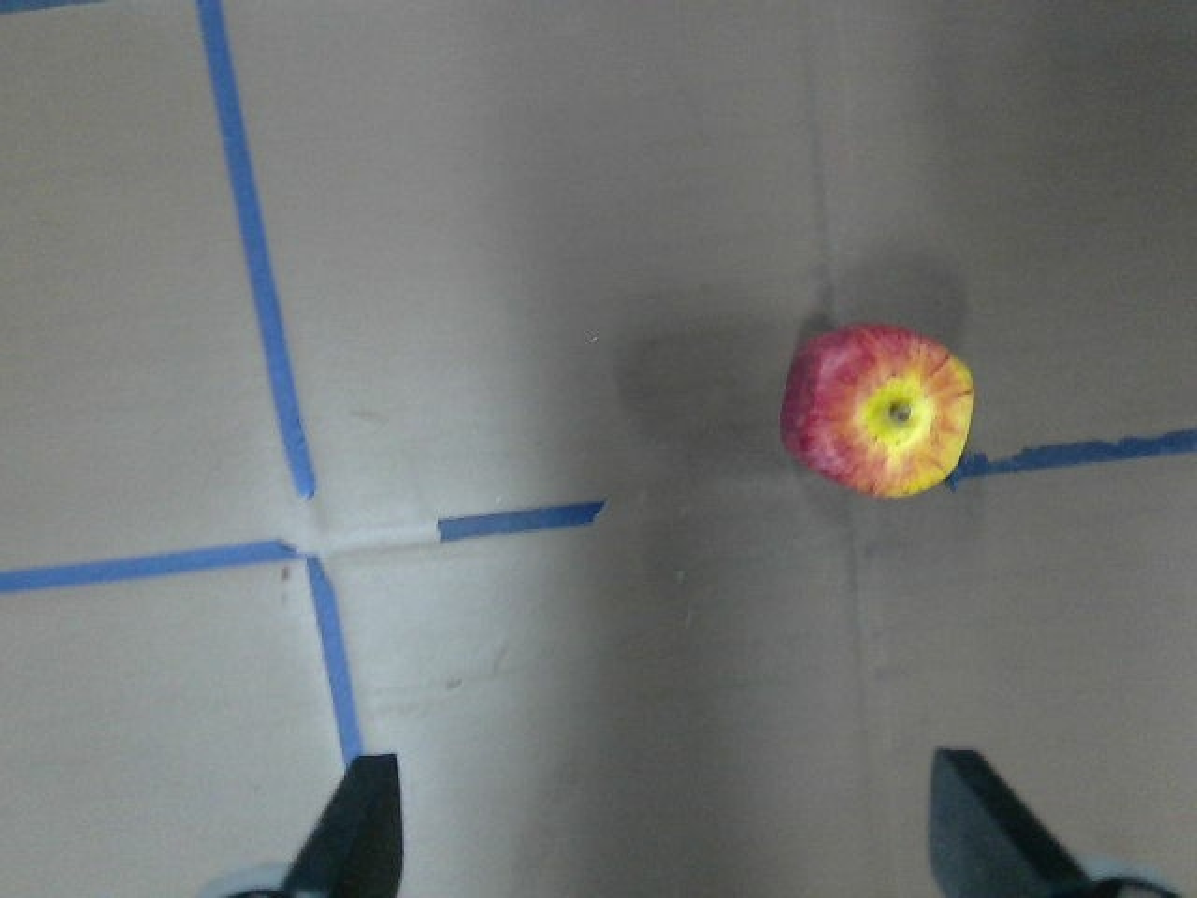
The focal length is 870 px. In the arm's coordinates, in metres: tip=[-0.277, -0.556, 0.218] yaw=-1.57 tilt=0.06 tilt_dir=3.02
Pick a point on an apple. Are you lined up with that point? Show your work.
Apple: pixel (879, 401)
Spot straight below the gripper: (635, 501)
Error right in the picture ≈ 0.087 m
Error up in the picture ≈ 0.049 m
Picture right, in the arm's axes = (cos(yaw), sin(yaw)) = (cos(-1.57), sin(-1.57)) = (0.001, -1.000)
Picture up, in the arm's axes = (-sin(yaw), cos(yaw)) = (1.000, 0.001)
Move = error right * picture right + error up * picture up = 0.087 * (0.001, -1.000) + 0.049 * (1.000, 0.001) = (0.049, -0.087) m
Target = tip + move = (-0.277, -0.556) + (0.049, -0.087) = (-0.228, -0.643) m
Length of the move = sqrt(0.049^2 + (-0.087)^2) = 0.100 m
Lined up (within 0.02 m)? 0.100 >= 0.02, so no
